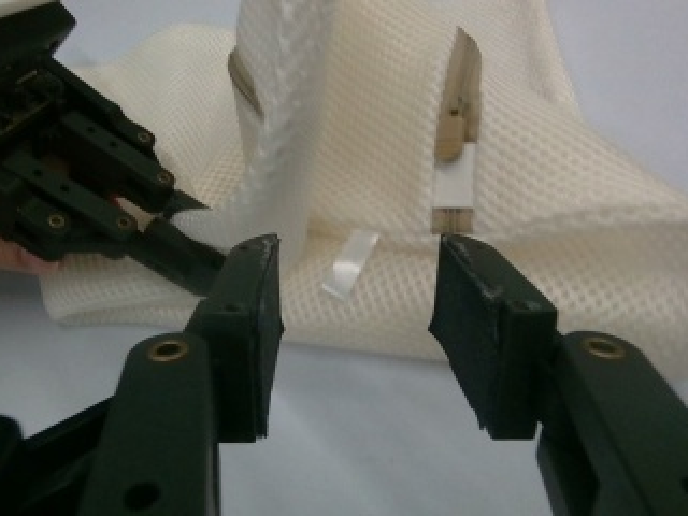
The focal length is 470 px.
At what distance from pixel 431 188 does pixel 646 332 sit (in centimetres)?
8.5

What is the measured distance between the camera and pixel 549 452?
73 mm

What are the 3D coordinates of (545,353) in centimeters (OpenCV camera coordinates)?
(3.2, 1.5, 7.5)

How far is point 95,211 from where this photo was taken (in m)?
0.169

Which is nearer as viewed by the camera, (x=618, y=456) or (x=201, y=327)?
(x=618, y=456)

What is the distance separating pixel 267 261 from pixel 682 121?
0.226m

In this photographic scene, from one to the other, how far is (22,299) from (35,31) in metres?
0.151

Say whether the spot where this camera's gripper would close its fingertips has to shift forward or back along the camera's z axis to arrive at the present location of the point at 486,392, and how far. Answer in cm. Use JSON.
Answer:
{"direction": "back", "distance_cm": 3.2}

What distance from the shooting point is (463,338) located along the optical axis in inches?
3.57

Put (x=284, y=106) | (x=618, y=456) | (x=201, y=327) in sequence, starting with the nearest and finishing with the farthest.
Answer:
(x=618, y=456), (x=201, y=327), (x=284, y=106)

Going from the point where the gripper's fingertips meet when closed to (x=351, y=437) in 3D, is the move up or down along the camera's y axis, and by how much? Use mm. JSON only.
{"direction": "down", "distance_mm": 60}

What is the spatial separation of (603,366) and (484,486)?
0.111m

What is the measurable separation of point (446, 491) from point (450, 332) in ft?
0.302

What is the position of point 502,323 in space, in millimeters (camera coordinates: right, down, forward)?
(25, 11, 76)

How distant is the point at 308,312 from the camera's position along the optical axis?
0.193 meters

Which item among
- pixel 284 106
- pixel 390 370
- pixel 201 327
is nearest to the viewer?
pixel 201 327

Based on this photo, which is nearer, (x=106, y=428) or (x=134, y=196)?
(x=106, y=428)

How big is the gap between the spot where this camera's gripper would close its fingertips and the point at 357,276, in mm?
75

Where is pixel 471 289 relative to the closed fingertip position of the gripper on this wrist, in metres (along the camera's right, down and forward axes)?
(0.017, -0.003, -0.026)

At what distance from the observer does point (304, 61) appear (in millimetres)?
145

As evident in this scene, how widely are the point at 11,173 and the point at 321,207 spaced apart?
0.114 meters

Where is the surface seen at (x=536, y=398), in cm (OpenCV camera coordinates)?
(3.1, 2.3, 7.7)

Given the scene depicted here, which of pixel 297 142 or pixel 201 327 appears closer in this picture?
pixel 201 327

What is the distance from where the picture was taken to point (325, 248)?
20.0cm

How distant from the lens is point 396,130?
186 mm

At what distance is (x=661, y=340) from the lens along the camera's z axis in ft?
0.497

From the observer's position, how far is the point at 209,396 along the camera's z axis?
0.063 metres
